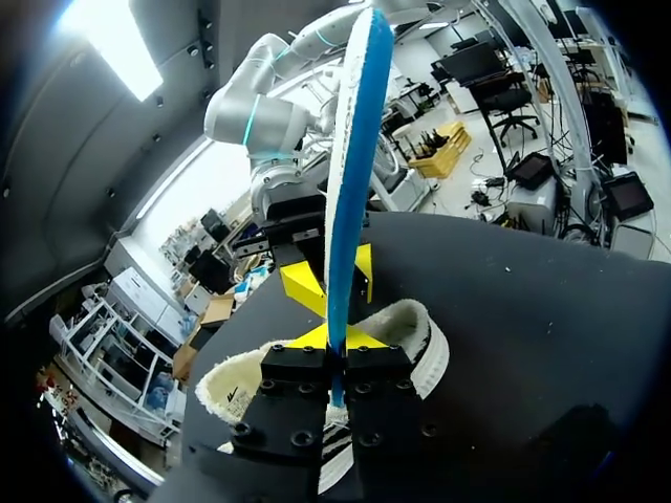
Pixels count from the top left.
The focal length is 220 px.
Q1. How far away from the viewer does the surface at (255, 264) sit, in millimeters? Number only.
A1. 1381

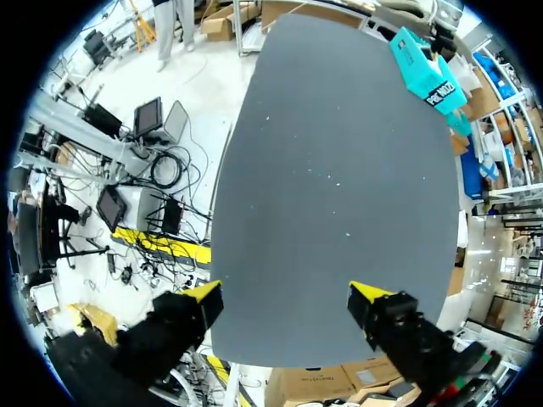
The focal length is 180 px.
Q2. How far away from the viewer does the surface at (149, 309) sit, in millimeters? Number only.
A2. 948

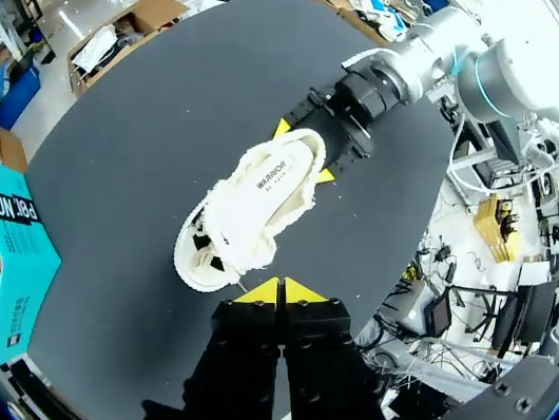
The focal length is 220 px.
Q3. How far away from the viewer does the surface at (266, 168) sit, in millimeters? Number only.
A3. 303

